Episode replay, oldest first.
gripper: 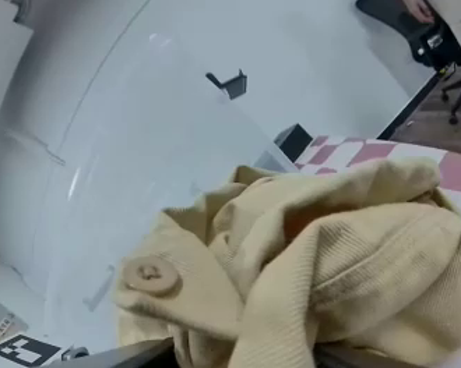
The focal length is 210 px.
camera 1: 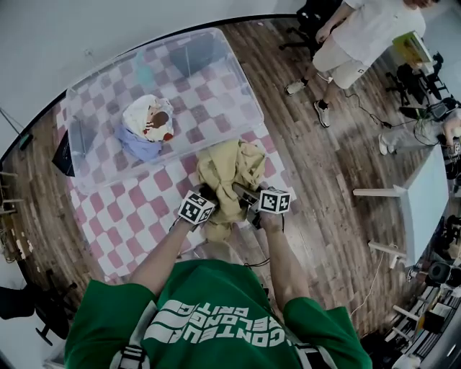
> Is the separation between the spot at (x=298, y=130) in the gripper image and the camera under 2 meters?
Yes
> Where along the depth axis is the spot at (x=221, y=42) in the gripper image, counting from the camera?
1.52 meters
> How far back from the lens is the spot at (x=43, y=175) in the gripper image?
1.68 meters
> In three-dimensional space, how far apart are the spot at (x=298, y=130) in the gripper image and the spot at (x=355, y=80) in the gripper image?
1.40 meters
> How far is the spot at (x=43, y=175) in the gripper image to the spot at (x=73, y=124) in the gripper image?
0.59 meters
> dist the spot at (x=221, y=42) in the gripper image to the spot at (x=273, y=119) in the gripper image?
0.69 meters
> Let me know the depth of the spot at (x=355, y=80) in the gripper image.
1.56 meters
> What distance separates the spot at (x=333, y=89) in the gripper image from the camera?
1.58 meters
